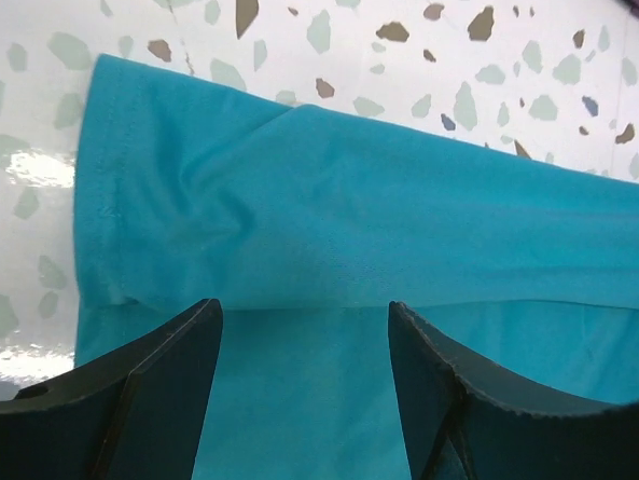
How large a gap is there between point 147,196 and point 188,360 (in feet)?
0.305

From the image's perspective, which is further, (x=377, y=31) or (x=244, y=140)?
(x=377, y=31)

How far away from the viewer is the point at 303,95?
8.24 inches

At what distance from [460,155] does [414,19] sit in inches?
3.08

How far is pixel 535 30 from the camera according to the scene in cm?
25.1

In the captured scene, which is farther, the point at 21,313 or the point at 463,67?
the point at 463,67

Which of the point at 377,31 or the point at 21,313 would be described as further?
the point at 377,31

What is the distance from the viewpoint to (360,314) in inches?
8.37

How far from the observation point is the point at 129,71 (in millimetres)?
179

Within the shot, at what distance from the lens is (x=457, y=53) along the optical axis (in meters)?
0.235

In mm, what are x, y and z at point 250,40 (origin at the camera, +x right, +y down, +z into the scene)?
(-33, -96, 202)

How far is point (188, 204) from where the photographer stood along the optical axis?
0.607 ft

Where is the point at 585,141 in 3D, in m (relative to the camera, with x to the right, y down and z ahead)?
(0.169, -0.062, 0.262)

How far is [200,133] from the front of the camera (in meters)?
0.185

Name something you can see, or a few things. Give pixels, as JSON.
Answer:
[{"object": "folded band", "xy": [352, 217]}]

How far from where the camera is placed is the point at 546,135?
0.830ft

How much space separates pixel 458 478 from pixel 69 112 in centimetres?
19.5

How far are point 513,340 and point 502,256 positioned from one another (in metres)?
0.049
